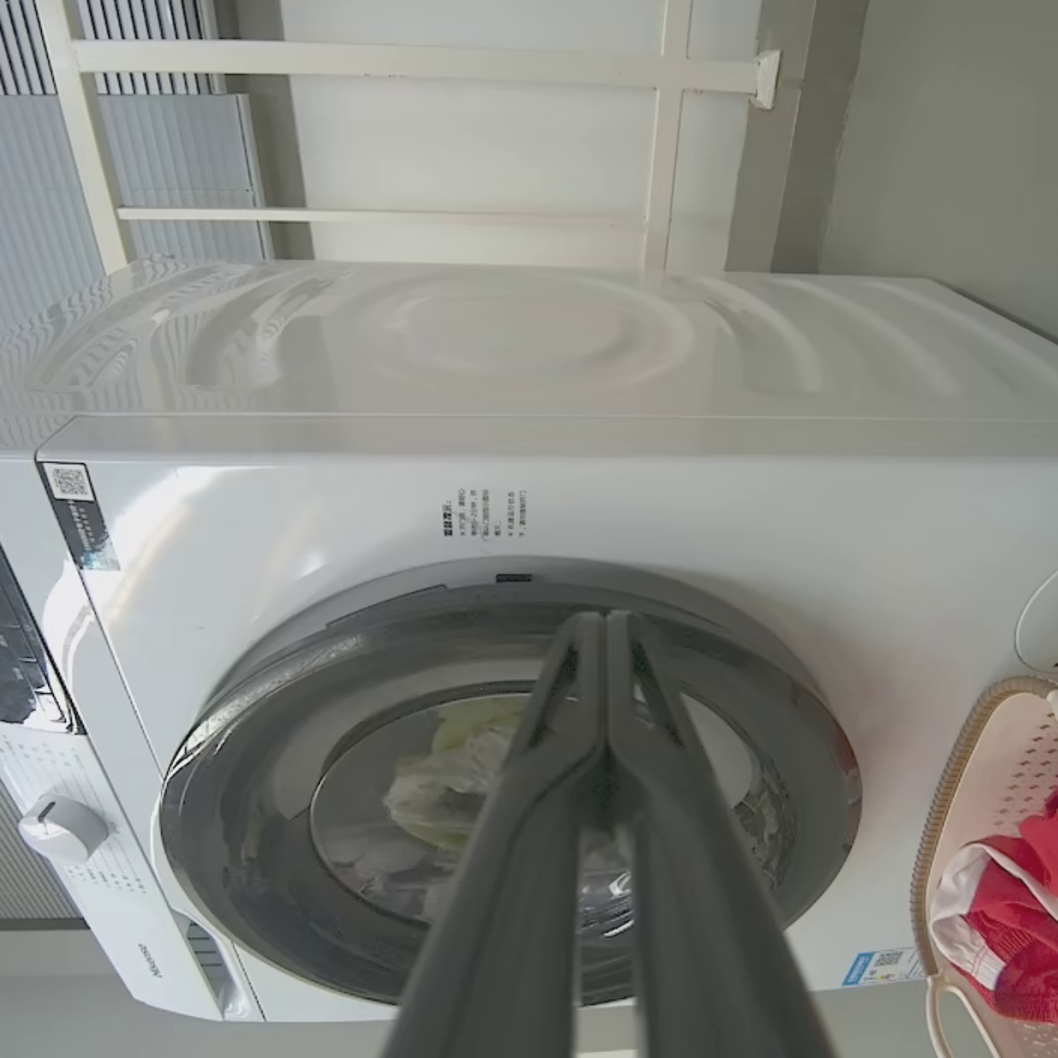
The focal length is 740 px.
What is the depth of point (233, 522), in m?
0.376
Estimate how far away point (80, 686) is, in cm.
43.5
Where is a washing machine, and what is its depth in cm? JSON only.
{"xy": [253, 507], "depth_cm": 37.2}
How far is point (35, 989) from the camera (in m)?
1.592
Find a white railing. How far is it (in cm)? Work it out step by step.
Location: (666, 71)
Edge pixels: (65, 123), (680, 123)
Size in the image = 680 − 65 = 615 px
Physical size ≈ 75.1 cm
Depth = focal length × physical size ÷ size in the image = 740 × 75.1 ÷ 615 = 90.4 cm
